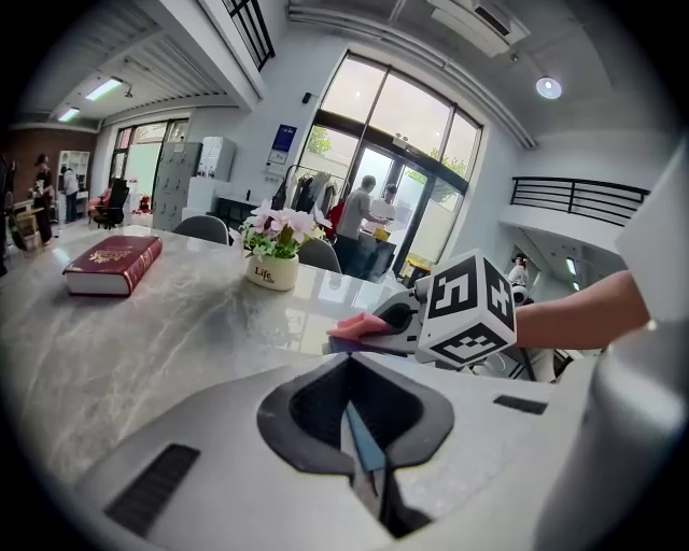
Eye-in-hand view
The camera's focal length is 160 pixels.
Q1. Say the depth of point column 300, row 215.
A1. Around 0.32 m

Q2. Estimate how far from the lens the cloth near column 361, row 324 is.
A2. Around 0.21 m

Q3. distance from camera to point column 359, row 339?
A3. Around 0.23 m

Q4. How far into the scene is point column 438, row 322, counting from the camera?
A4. Around 0.12 m

